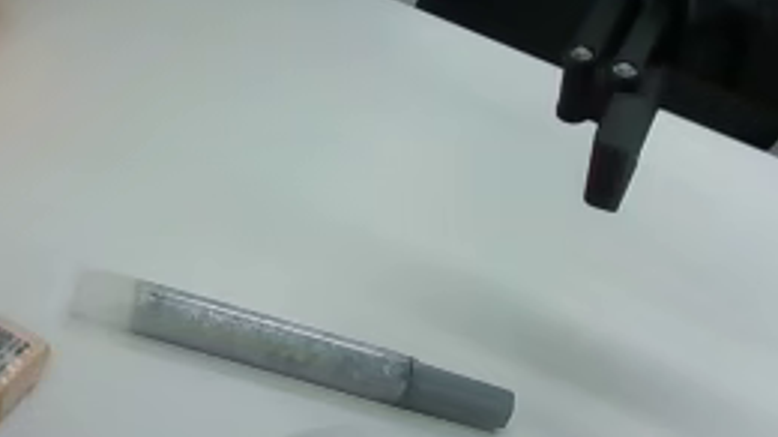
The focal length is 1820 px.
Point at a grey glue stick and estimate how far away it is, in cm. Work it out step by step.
Pixel: (294, 351)
Endpoints: (77, 290), (512, 411)
Apparent size = √((512 - 77)² + (411 - 290)²) = 452 px
Real size ≈ 12.8 cm
Distance from the camera = focal length · real size / apparent size = 1820 · 12.8 / 452 = 51.5 cm
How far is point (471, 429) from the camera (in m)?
0.52
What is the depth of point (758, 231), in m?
0.74
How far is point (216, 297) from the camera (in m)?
0.54
